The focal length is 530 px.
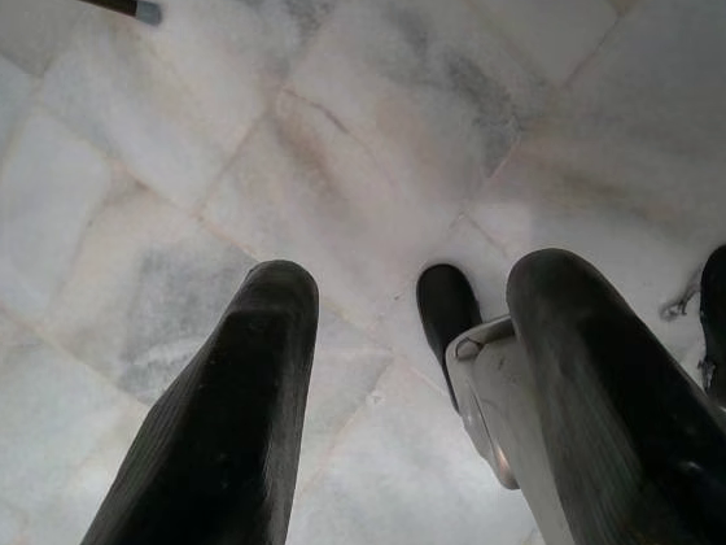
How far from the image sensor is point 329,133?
0.648 meters

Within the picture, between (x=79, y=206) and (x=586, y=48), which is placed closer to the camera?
(x=586, y=48)

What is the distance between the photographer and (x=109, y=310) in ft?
2.295

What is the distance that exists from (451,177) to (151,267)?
0.400 metres

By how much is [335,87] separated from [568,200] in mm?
315

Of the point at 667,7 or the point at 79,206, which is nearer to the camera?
the point at 667,7

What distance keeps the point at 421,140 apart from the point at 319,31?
18.5 centimetres

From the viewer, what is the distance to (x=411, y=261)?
648mm

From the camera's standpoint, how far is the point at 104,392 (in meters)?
0.709

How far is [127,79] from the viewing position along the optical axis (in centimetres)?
67.4

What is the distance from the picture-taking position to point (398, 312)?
653 millimetres

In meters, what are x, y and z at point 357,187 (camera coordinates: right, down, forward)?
(-0.007, -0.105, 0.649)

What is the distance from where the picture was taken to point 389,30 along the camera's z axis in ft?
2.074

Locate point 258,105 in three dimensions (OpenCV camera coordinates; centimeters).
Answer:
(-12.9, -20.8, 65.6)

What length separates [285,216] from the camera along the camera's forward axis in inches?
26.04

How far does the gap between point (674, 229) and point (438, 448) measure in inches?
15.32

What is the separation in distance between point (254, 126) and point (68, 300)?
0.338 metres

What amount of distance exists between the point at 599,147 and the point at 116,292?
63.3 centimetres

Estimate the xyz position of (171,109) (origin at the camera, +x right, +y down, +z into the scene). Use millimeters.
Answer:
(-242, -206, 670)

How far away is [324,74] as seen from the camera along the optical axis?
2.114 feet
